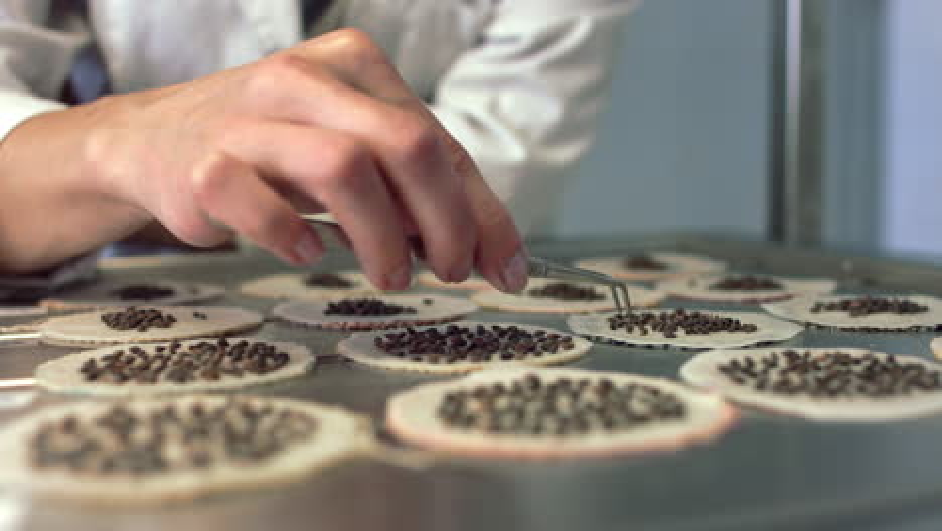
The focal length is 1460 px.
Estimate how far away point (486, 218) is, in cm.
32.9
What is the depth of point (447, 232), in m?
0.32
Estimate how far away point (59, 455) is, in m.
0.26
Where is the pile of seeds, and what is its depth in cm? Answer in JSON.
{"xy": [170, 439], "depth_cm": 26.8}
